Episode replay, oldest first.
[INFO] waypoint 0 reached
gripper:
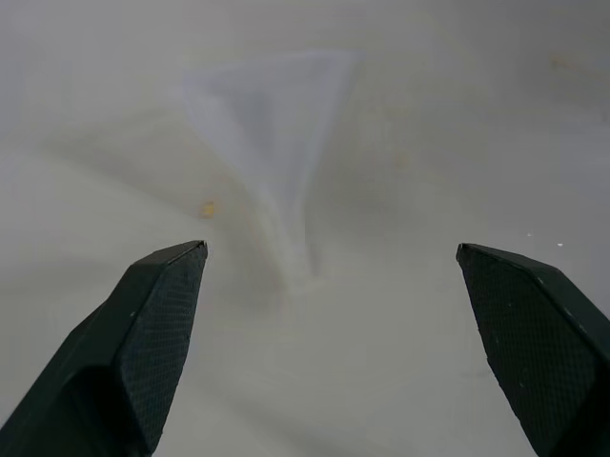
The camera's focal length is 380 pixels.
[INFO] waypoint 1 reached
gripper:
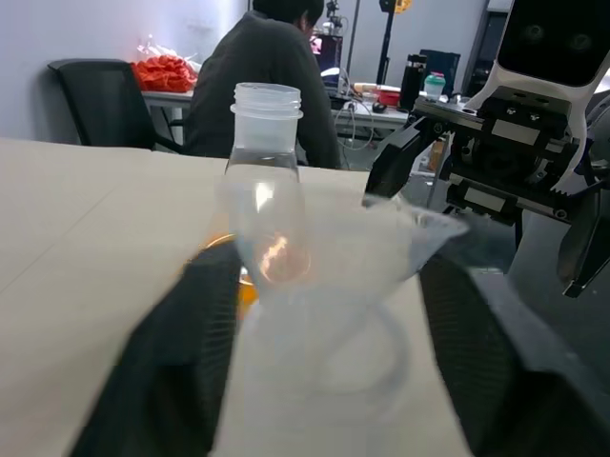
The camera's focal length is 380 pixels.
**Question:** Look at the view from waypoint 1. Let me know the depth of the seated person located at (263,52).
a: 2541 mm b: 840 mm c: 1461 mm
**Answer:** b: 840 mm

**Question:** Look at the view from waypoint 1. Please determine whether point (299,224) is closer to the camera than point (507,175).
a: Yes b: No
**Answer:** a: Yes

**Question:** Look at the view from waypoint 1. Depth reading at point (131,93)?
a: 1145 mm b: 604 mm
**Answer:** a: 1145 mm

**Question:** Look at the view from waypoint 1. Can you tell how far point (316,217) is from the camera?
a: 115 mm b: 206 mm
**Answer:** a: 115 mm

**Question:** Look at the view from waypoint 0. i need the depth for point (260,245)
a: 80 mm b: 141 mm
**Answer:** b: 141 mm

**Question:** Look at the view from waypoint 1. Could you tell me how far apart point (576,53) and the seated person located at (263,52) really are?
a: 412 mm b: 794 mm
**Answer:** b: 794 mm

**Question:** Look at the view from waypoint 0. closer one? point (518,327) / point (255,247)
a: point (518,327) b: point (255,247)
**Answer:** a: point (518,327)

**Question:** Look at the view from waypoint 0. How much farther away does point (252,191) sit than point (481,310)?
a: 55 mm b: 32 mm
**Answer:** a: 55 mm

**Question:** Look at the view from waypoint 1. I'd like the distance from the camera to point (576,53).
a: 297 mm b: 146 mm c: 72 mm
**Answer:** b: 146 mm

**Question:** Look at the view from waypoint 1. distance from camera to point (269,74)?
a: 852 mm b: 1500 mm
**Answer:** a: 852 mm

